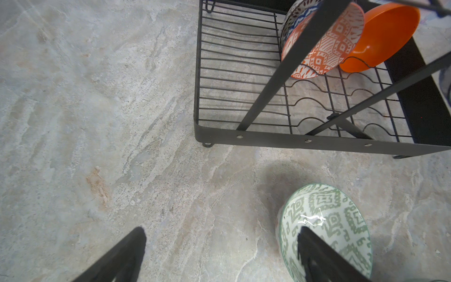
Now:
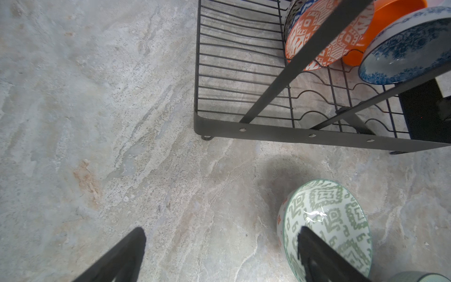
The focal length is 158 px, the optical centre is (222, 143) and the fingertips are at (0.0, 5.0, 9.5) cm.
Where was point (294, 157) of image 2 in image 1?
[294, 162]
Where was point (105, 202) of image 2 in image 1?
[113, 205]
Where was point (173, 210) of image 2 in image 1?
[176, 214]
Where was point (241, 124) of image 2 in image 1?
[238, 131]
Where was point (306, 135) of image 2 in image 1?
[302, 141]
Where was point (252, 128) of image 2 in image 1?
[249, 135]
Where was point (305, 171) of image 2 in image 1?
[305, 176]
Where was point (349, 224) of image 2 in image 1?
[349, 229]
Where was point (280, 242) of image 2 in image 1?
[278, 246]
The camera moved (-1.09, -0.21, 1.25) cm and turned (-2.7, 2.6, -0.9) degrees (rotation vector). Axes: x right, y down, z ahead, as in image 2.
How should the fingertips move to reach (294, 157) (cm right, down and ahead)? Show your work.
Same point in image 1: (294, 162)
Lens distortion: small
Corrected for the turn = (294, 162) rotated by (2.7, -2.6, 0.9) degrees = (285, 155)
Parallax in x = 285 - 294 = -9 px, too small to triangulate
Depth by eye ≈ 25.7 cm
Right of the camera ≈ 11.8 cm
Down from the camera ≈ 2.1 cm
From the fingertips = (right, down, depth) - fingertips = (11.8, 2.1, 25.7) - (0.0, 5.0, 9.5) = (11.8, -2.9, 16.2) cm
Is that point where the fingertips would close? no
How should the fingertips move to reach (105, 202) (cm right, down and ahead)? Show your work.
Same point in image 1: (113, 205)
Lens distortion: small
Corrected for the turn = (113, 205) rotated by (2.7, -2.6, 0.9) degrees = (103, 197)
Parallax in y = 197 - 202 = -5 px, too small to triangulate
Depth by eye ≈ 18.6 cm
Right of the camera ≈ -13.8 cm
Down from the camera ≈ 6.5 cm
From the fingertips = (right, down, depth) - fingertips = (-13.8, 6.5, 18.6) - (0.0, 5.0, 9.5) = (-13.8, 1.5, 9.1) cm
Is that point where the fingertips would close? no
